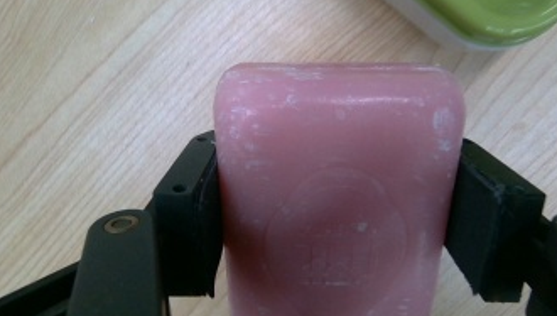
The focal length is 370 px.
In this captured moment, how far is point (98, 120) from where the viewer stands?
14.8cm

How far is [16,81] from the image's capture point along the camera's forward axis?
0.480ft

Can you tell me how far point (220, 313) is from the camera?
0.17 metres

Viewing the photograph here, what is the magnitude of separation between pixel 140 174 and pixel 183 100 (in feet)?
0.12

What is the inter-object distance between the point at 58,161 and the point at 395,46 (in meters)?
0.14

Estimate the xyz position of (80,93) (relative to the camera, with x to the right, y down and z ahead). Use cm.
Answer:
(-7.8, -2.5, 14.6)

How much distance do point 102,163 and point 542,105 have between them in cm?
17.6

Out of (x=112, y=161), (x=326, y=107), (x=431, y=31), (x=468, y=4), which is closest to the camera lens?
(x=326, y=107)

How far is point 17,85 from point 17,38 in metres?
0.02

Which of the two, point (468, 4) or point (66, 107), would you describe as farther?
point (66, 107)

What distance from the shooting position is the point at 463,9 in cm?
9.9

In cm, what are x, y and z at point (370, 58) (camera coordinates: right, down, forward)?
(3.5, -3.8, 13.7)

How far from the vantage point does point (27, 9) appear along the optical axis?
140 mm

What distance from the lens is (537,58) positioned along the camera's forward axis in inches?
5.26

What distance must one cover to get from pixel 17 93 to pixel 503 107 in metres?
0.19

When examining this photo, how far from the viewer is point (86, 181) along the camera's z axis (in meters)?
0.15

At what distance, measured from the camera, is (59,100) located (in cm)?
14.7

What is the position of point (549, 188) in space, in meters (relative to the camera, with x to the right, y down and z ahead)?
(0.111, 0.012, 0.144)

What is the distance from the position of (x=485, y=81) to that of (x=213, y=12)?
0.11 meters

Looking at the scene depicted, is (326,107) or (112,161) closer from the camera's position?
(326,107)

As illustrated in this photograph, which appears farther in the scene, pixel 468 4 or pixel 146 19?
pixel 146 19

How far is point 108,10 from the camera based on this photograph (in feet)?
0.45

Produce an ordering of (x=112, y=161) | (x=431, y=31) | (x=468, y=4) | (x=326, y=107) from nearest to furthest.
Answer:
(x=326, y=107) → (x=468, y=4) → (x=431, y=31) → (x=112, y=161)
